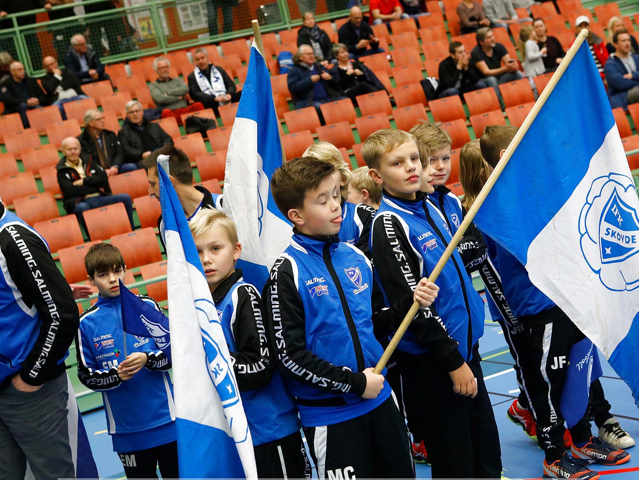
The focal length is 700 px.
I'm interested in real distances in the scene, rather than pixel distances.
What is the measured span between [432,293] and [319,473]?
779 millimetres

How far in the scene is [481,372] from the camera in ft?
10.4

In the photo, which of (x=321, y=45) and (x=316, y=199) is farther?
(x=321, y=45)

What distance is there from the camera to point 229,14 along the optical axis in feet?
42.3

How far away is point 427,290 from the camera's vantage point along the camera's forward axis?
265 cm

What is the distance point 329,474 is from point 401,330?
58cm

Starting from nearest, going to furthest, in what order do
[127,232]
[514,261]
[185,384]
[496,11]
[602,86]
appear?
[185,384]
[602,86]
[514,261]
[127,232]
[496,11]

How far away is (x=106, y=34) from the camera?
1225 centimetres

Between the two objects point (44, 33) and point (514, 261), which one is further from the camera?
point (44, 33)

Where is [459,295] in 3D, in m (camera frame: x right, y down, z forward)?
(0.60, 0.24, 3.00)

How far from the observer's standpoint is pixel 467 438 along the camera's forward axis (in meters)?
2.90

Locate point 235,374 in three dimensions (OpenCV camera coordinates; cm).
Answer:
(-31, 50, 261)

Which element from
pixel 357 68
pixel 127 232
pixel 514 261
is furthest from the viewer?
pixel 357 68

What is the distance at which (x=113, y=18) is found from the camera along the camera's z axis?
12.2 meters

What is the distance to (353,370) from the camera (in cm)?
260

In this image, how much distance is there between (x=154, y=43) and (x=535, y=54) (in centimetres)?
668

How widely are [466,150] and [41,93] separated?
871cm

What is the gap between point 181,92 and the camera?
1070 cm

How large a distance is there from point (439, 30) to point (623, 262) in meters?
11.0

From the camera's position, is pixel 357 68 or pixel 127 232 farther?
pixel 357 68

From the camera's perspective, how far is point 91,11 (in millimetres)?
12439

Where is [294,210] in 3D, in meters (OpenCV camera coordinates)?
(-0.10, -0.11, 2.72)

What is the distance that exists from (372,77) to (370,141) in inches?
310
